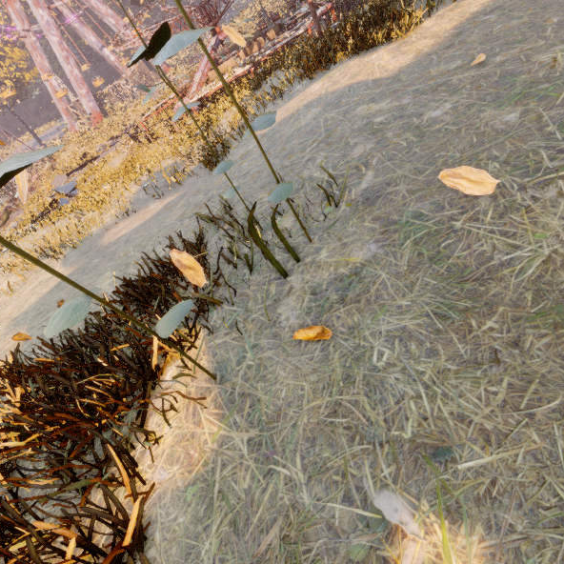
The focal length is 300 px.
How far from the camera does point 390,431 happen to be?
1.58m

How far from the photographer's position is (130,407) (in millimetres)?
2572

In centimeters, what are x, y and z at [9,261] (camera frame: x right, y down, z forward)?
(-764, -58, 877)

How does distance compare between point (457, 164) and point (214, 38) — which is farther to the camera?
point (214, 38)

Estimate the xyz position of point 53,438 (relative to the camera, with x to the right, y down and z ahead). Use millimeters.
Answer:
(-1914, 1316, 2620)

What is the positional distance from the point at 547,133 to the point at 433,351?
86.8 inches

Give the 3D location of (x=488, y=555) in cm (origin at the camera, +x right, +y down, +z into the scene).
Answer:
(79, 105, 115)

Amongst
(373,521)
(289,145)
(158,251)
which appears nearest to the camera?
(373,521)

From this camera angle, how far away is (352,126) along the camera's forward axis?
449 centimetres

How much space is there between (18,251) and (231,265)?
81.7 inches

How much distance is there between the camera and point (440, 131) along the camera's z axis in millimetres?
3218

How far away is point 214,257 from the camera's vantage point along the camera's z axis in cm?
370

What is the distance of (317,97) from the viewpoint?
20.8 ft

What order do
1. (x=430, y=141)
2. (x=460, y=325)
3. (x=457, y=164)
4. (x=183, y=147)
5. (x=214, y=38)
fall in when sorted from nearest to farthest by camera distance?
(x=460, y=325)
(x=457, y=164)
(x=430, y=141)
(x=183, y=147)
(x=214, y=38)

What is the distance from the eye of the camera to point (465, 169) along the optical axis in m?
2.06

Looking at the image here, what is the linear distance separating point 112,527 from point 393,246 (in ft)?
8.57

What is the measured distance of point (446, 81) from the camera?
13.2 ft

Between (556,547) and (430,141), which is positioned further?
(430,141)

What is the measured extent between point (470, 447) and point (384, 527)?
0.53 m

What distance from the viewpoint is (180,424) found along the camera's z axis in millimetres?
2252

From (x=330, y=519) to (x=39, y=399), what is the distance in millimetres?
2826

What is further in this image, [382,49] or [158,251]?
[382,49]

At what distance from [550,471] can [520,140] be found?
257 cm
